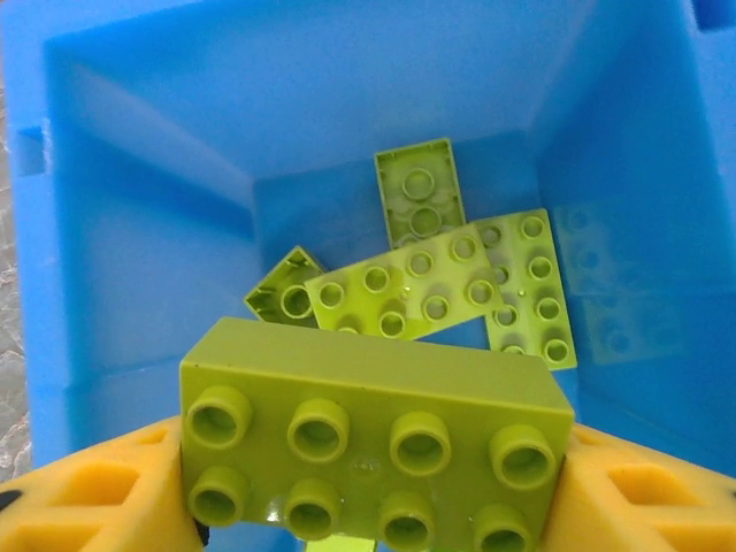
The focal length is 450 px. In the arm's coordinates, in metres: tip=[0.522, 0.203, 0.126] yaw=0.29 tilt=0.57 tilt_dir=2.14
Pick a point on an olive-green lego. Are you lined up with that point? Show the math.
Olive-green lego: at (412, 445)
Spot straight below the gripper: (374, 441)
Offset right in the image ≈ 0.009 m
Offset up in the image ≈ 0.006 m
Image right, in the arm's axes = (cos(yaw), sin(yaw)) = (cos(0.29), sin(0.29)) = (0.958, 0.286)
Image up, in the arm's axes = (-sin(yaw), cos(yaw)) = (-0.286, 0.958)
Move = offset right × image right + offset up × image up = 0.009 × (0.958, 0.286) + 0.006 × (-0.286, 0.958) = (0.007, 0.008) m
Goal = tip + move = (0.522, 0.203) + (0.007, 0.008) = (0.529, 0.211) m
Length of the move = √(0.007² + 0.008²) = 0.011 m
Lined up (within 0.02 m)? 0.011 < 0.02, so yes
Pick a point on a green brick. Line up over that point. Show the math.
Green brick: at (432, 284)
Spot straight below the gripper: (374, 441)
Offset right in the image ≈ 0.010 m
Offset up in the image ≈ 0.037 m
Image right, in the arm's axes = (cos(yaw), sin(yaw)) = (cos(0.29), sin(0.29)) = (0.958, 0.286)
Image up, in the arm's axes = (-sin(yaw), cos(yaw)) = (-0.286, 0.958)
Move = offset right × image right + offset up × image up = 0.010 × (0.958, 0.286) + 0.037 × (-0.286, 0.958) = (-0.001, 0.038) m
Goal = tip + move = (0.522, 0.203) + (-0.001, 0.038) = (0.521, 0.241) m
Length of the move = √((-0.001)² + 0.038²) = 0.038 m
Lined up to begin with (within 0.02 m)? 0.038 ≥ 0.02, so no
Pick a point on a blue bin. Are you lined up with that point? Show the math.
Blue bin: at (196, 138)
Spot straight below the gripper: (374, 441)
Offset right in the image ≈ -0.068 m
Offset up in the image ≈ 0.086 m
Image right, in the arm's axes = (cos(yaw), sin(yaw)) = (cos(0.29), sin(0.29)) = (0.958, 0.286)
Image up, in the arm's axes = (-sin(yaw), cos(yaw)) = (-0.286, 0.958)
Move = offset right × image right + offset up × image up = -0.068 × (0.958, 0.286) + 0.086 × (-0.286, 0.958) = (-0.090, 0.063) m
Goal = tip + move = (0.522, 0.203) + (-0.090, 0.063) = (0.432, 0.266) m
Length of the move = √((-0.090)² + 0.063²) = 0.110 m
Lined up (within 0.02 m)? 0.110 ≥ 0.02, so no
